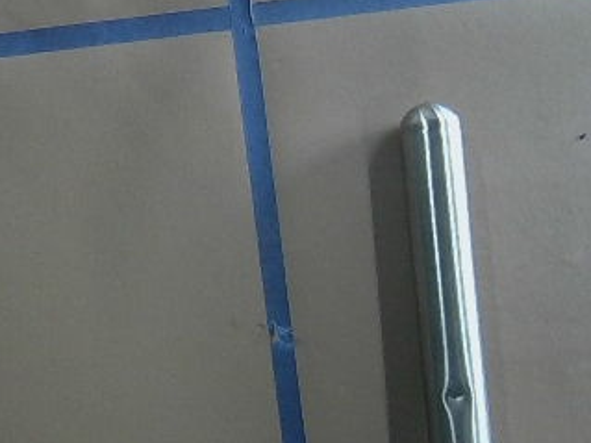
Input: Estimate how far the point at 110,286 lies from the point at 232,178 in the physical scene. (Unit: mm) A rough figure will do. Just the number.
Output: 68
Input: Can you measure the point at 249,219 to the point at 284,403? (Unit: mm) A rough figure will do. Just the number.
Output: 79
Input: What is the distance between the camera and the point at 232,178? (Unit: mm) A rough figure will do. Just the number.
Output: 359
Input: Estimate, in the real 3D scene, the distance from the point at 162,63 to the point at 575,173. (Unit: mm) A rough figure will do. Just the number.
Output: 179
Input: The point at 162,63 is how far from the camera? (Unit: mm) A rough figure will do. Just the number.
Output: 356
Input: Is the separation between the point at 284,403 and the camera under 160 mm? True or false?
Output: False.
